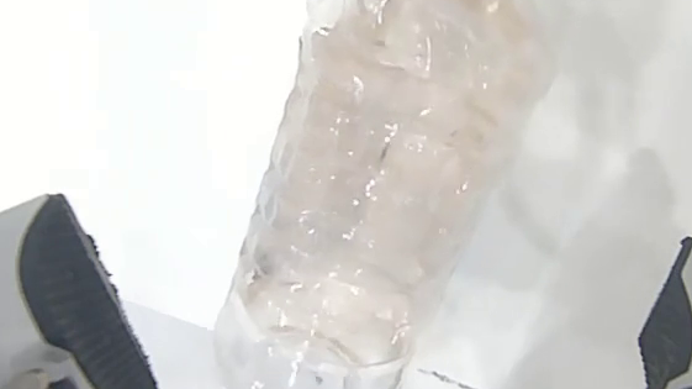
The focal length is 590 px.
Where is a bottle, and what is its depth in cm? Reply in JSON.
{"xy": [423, 74], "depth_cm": 14.9}
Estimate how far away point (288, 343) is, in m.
0.176
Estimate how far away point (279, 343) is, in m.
0.176
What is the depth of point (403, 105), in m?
0.151
